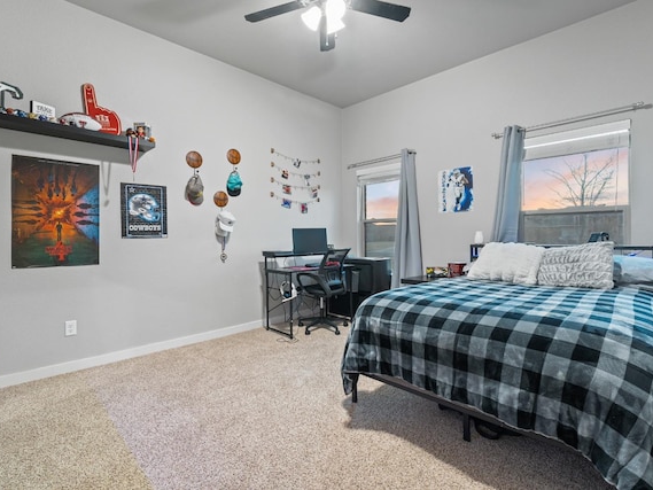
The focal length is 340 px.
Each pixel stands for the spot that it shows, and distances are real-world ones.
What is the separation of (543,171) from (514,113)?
2.11 ft

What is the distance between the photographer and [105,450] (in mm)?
1674

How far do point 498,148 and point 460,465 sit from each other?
3012 millimetres

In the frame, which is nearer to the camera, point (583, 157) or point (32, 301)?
point (32, 301)

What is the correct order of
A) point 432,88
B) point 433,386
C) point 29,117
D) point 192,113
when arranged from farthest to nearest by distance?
point 432,88
point 192,113
point 29,117
point 433,386

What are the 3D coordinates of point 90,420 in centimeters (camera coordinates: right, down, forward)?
(-137, 101, 195)

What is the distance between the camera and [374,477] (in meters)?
1.49

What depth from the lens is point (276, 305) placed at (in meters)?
4.12

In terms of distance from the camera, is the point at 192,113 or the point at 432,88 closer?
the point at 192,113

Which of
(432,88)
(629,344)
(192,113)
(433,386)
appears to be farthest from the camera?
(432,88)

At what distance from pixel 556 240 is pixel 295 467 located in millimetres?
3046

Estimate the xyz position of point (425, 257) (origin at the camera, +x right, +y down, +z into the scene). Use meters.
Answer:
(1.17, 0.15, 4.13)

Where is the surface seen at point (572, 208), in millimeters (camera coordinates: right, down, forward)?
(2222, -334, 3202)

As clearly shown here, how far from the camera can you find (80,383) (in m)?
2.44

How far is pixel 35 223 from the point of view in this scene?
8.20 feet

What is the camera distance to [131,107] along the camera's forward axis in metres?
2.98

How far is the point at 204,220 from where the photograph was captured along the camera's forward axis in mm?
3492

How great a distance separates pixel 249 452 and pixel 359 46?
136 inches

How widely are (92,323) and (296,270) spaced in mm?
1866

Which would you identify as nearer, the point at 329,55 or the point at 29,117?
the point at 29,117

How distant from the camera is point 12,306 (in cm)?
241

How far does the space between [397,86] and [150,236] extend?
3.33 meters

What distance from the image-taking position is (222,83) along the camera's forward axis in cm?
365
